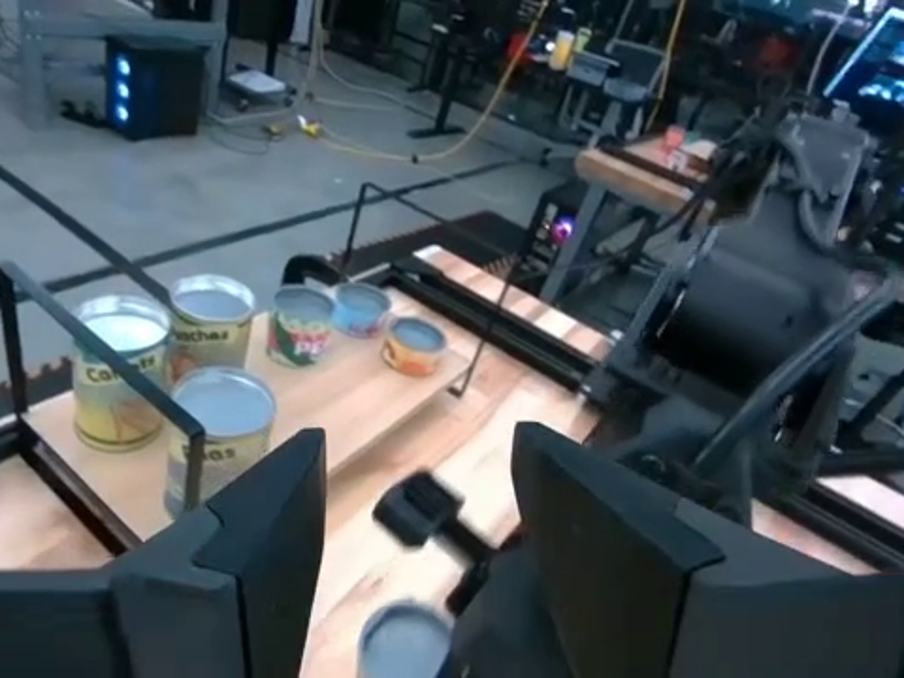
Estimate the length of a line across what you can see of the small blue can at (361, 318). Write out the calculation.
Actual span ~ 6.3 cm
Edges: (360, 338), (364, 285)
Span in pixels = sqrt((364 - 360)**2 + (338 - 285)**2) = 53 px
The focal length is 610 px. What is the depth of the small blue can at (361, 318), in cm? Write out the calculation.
Depth = focal length * actual span / span in pixels = 610 * 6.3 / 53 = 72.5 cm
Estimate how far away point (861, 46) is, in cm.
234.1
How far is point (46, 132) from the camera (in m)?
3.262
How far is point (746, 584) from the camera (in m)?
0.053
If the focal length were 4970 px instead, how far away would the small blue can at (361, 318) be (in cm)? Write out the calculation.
Depth = focal length * actual span / span in pixels = 4970 * 6.3 / 53 = 590.8 cm
